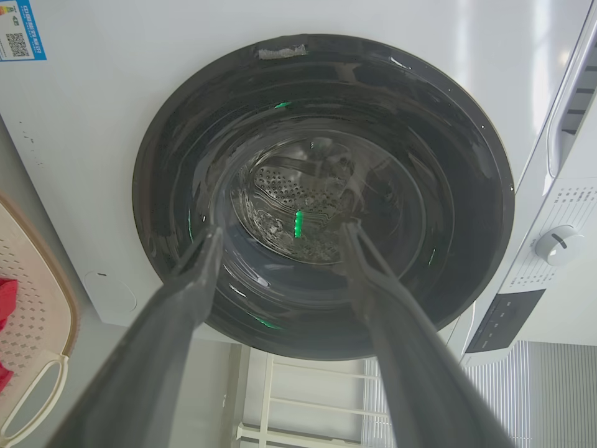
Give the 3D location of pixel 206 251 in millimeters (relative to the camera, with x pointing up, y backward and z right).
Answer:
(-9, -96, -29)

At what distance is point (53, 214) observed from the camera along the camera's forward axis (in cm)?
50.8

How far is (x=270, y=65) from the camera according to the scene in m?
0.32

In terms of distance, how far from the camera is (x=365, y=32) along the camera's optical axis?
314 millimetres

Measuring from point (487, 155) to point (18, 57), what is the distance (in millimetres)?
607

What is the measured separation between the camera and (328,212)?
1.601 feet

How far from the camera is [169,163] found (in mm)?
389

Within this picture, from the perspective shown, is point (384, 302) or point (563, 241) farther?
point (563, 241)

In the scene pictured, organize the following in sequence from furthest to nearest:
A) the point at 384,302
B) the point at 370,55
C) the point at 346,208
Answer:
the point at 346,208, the point at 370,55, the point at 384,302

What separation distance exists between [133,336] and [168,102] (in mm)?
352

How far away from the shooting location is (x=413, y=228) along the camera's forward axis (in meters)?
0.43

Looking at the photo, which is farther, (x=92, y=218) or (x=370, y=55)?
(x=92, y=218)

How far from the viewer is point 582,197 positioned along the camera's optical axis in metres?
0.40

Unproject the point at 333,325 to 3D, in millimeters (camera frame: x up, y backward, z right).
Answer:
(-169, -518, 58)

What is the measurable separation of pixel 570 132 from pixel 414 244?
0.732ft

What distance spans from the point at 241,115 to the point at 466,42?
0.25 metres

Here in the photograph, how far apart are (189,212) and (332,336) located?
0.31 m

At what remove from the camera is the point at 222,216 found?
472mm

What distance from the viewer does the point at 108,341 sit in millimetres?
698

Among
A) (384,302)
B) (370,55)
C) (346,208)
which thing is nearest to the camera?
(384,302)

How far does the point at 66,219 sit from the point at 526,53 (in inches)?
27.30

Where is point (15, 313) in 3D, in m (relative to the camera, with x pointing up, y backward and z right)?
(-0.135, -0.429, -0.424)
